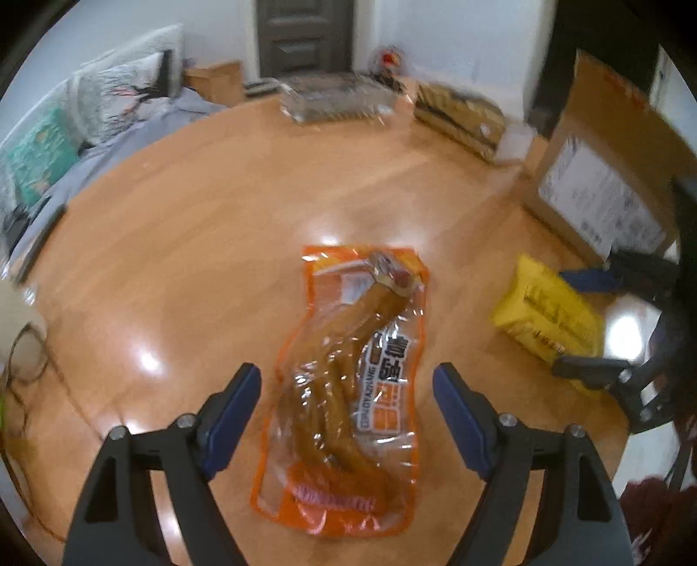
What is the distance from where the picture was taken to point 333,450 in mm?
108

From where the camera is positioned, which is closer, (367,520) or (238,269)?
(367,520)

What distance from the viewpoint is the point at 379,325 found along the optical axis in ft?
0.460

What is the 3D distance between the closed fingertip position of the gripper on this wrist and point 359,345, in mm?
11

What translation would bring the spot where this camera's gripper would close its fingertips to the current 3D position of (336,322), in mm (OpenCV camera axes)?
(-6, -20, 13)

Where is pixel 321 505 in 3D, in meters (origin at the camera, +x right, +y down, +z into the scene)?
(-0.012, 0.097, 0.095)

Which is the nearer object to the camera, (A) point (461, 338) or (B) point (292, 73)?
(A) point (461, 338)

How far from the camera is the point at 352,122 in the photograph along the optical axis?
0.305 meters

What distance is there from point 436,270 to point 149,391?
198 millimetres

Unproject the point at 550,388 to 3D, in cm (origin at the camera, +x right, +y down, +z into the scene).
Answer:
(12.9, 5.9, 12.7)

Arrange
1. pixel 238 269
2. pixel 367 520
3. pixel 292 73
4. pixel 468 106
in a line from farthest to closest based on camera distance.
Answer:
pixel 292 73
pixel 468 106
pixel 238 269
pixel 367 520

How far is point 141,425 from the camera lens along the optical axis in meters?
0.107

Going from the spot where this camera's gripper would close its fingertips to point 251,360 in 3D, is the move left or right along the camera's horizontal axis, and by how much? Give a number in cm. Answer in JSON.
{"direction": "left", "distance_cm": 5.2}

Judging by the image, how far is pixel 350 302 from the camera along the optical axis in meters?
0.148

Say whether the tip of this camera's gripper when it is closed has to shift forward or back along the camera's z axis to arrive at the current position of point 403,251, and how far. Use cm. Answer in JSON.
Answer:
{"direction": "forward", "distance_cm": 4.4}

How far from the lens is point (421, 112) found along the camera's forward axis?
0.315m

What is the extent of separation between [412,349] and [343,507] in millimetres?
90

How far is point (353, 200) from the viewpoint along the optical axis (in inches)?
8.19

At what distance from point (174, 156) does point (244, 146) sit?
0.107 m

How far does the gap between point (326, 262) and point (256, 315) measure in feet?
0.171

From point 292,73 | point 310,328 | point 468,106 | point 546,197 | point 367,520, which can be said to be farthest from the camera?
point 292,73

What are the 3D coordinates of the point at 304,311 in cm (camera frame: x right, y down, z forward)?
(-2.5, 0.9, 15.1)

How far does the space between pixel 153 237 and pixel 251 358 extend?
0.153 metres

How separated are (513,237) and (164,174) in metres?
0.377

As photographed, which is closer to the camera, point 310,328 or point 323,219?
point 310,328

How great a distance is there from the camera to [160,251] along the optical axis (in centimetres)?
17.5

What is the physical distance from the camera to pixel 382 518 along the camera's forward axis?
9.2 cm
